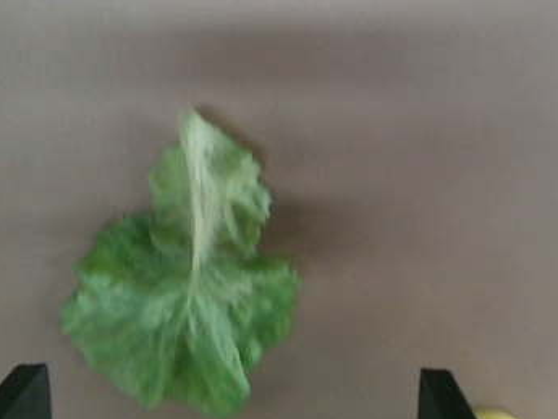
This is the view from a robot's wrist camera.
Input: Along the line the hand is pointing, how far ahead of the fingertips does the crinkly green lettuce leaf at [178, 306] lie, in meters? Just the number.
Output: 0.159
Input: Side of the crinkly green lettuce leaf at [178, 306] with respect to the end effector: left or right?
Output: left
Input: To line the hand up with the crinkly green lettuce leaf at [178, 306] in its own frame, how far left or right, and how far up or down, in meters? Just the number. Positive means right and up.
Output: -0.042, -0.037
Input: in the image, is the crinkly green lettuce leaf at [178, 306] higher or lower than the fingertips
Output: higher
